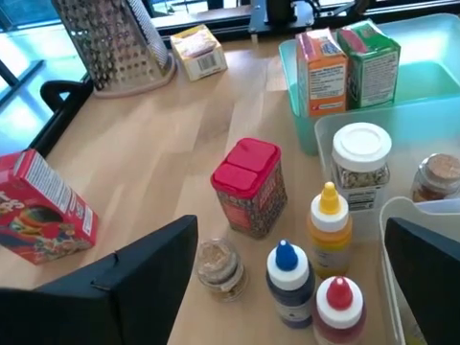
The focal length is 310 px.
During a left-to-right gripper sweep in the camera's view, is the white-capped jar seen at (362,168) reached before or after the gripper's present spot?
after

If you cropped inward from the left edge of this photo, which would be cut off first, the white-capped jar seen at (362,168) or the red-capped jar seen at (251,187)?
the red-capped jar

